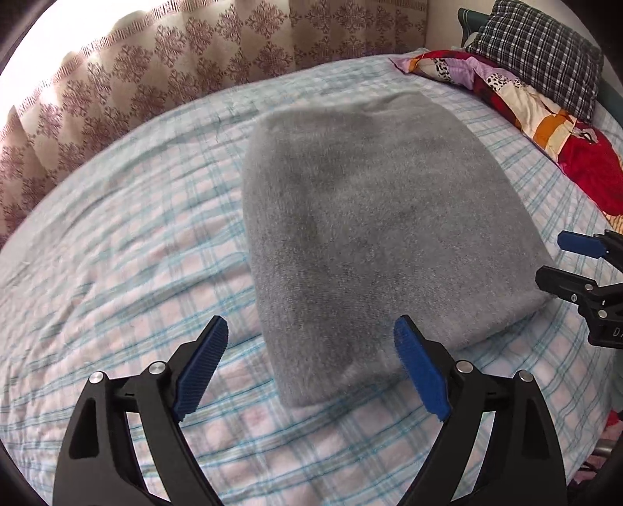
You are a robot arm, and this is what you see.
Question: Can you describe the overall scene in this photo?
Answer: A folded piece of plain grey fabric lies on a bed covered with a pale checked sheet. Pillows and a colourful cloth are near the top right, and a patterned curtain hangs at the top left. Black gripper jaws with blue pads reach in from the bottom and the right.

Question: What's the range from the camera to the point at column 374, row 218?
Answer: 6.0 inches.

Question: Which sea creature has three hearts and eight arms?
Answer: An octopus

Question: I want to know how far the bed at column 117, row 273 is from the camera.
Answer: 7.4 inches.

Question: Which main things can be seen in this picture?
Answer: Bed, grey cloth, pillow, colourful fabric, curtain, grippers

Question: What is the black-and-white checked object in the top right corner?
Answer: A pillow or cushion

